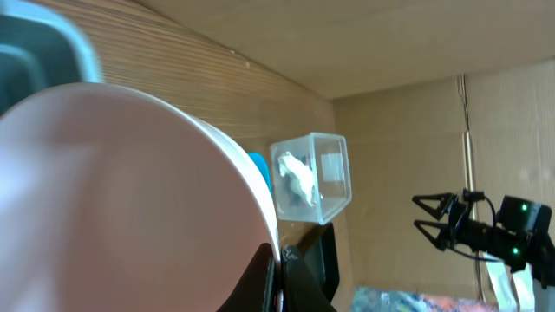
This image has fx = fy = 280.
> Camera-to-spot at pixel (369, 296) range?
1.152 meters
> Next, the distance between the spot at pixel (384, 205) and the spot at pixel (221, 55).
0.907 meters
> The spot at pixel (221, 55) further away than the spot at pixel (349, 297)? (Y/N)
N
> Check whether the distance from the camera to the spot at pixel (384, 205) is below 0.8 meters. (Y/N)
N
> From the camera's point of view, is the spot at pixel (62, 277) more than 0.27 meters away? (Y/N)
N
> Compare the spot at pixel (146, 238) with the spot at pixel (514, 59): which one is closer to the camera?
the spot at pixel (146, 238)
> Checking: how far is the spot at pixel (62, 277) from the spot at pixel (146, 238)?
0.034 meters
